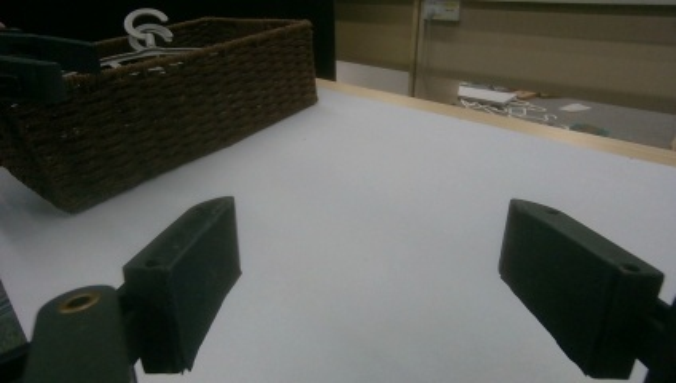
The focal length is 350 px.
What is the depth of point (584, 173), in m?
0.361
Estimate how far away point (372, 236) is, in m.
0.295
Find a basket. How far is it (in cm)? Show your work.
Location: (160, 102)
Edge pixels: (141, 61), (186, 162)
Size in the image = sqrt((186 - 141)^2 + (162 - 61)^2) = 111 px
Physical size: about 11.6 cm
Depth = focal length * physical size / size in the image = 350 * 11.6 / 111 = 36.6 cm
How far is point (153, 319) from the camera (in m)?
0.066
